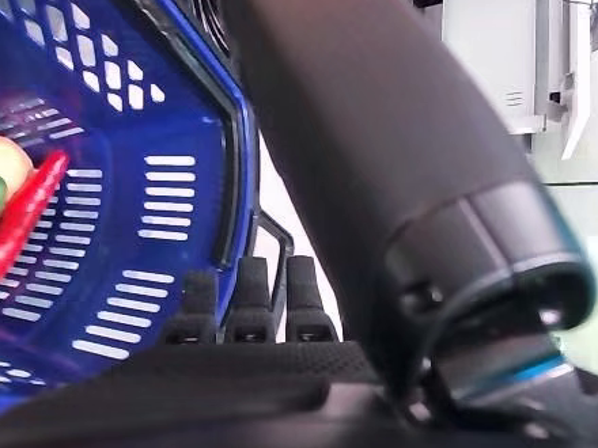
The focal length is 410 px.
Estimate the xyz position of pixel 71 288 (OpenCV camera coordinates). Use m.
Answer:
(-0.217, 0.062, 0.390)

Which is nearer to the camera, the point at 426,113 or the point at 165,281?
the point at 426,113

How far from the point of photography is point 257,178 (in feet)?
1.255

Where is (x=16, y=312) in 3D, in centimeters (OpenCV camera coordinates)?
(-26.6, 8.4, 38.6)

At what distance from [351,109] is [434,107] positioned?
0.039ft

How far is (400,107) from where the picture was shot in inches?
2.41

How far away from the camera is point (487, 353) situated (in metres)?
0.058

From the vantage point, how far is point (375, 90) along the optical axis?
6.3 centimetres

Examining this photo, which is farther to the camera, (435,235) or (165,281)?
(165,281)

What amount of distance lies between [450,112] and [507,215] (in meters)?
0.017

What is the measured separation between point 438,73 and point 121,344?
34.1 cm

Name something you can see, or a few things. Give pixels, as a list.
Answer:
- red chilli [16,215]

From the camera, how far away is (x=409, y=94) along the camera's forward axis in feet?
0.204

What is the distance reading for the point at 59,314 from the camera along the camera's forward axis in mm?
375

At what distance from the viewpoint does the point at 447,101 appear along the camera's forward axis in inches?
2.42

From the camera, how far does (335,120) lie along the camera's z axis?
0.064 meters

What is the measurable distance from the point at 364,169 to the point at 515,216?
20 mm
